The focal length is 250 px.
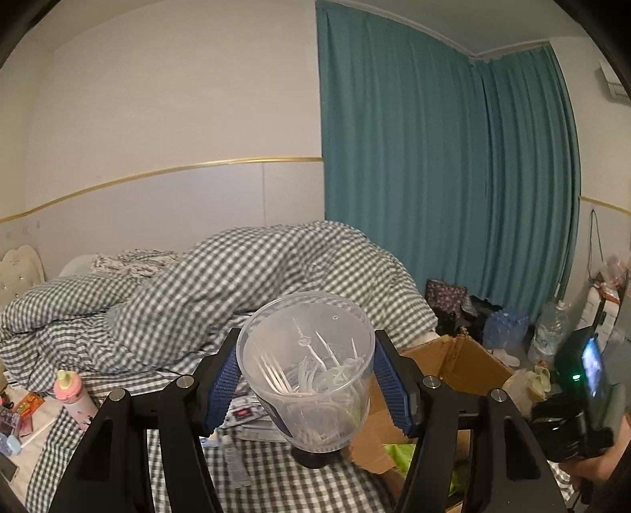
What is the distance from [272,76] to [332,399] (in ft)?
4.929

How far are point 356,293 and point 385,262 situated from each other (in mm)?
165

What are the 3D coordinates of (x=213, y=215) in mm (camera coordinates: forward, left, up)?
(1219, 540, 223)

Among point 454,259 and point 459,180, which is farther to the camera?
point 454,259

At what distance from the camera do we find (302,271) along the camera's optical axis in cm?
57.4

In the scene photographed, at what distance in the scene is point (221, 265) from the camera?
1.520 feet

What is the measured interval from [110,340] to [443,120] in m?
2.238

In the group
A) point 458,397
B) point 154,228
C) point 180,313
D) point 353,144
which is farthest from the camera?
point 353,144

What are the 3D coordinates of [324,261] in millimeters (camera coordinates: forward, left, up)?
(609, -23, -12)

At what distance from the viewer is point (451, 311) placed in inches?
63.30

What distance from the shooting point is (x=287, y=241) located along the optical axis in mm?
554

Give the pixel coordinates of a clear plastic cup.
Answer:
(309, 341)

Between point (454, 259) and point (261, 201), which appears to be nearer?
point (261, 201)

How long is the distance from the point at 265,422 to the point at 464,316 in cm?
195.1

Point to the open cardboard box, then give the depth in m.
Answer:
(457, 361), 0.415 m

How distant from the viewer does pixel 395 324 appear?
1.850 ft

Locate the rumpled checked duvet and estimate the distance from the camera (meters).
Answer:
[237, 285], 0.464 meters

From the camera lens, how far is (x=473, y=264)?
77.27 inches

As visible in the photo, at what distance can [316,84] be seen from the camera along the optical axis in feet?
3.894

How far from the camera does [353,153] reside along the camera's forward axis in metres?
1.404
